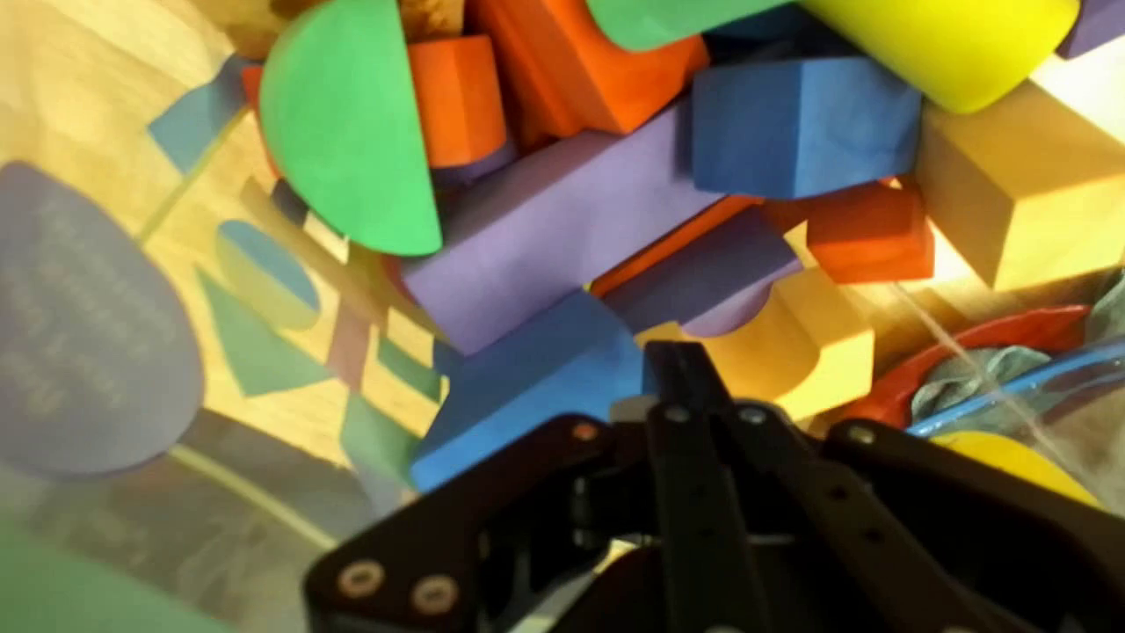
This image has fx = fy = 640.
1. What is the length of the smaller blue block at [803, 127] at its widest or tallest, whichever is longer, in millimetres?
74 mm
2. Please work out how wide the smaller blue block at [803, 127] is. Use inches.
1.5 in
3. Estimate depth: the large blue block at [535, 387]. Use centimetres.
19.5 cm
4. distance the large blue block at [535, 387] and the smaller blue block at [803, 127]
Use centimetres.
10.8 cm
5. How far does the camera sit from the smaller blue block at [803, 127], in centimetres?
18.5 cm
